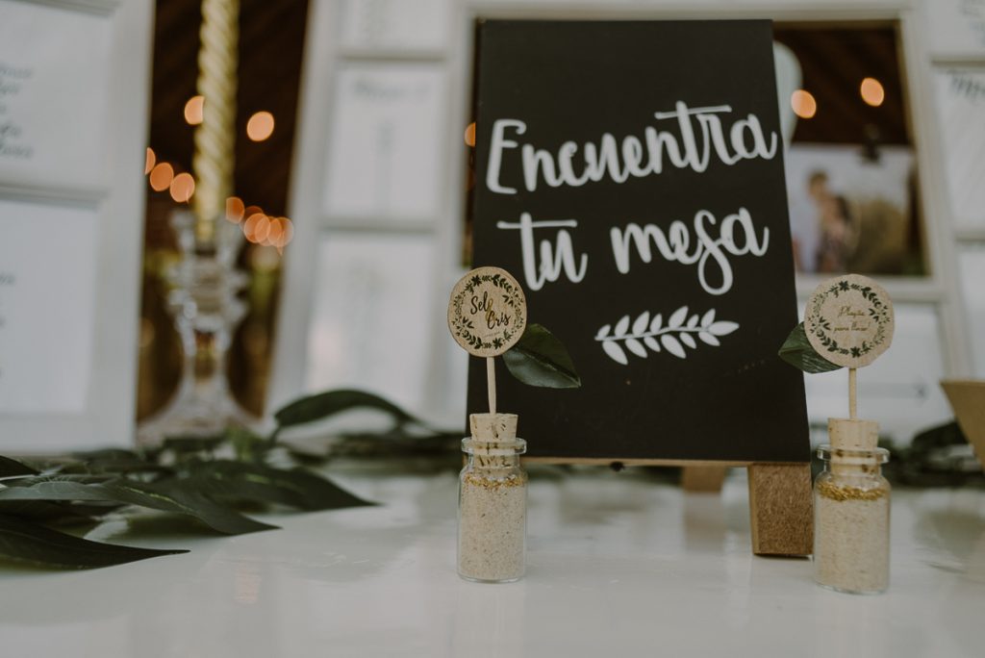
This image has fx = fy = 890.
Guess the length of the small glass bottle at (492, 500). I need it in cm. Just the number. 5.3
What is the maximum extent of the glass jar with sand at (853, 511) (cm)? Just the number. 5.4
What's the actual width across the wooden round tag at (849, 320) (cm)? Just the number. 3.0
